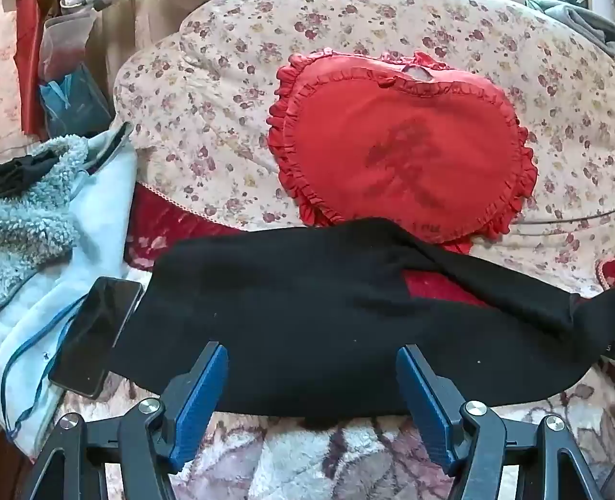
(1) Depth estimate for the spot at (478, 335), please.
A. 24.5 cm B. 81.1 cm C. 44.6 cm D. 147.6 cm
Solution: A
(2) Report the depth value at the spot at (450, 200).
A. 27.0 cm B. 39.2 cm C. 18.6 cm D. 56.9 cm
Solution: B
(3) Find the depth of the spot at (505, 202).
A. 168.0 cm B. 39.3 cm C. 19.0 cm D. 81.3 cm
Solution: B
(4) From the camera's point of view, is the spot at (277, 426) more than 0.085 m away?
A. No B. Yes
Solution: B
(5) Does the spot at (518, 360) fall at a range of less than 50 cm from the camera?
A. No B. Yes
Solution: B
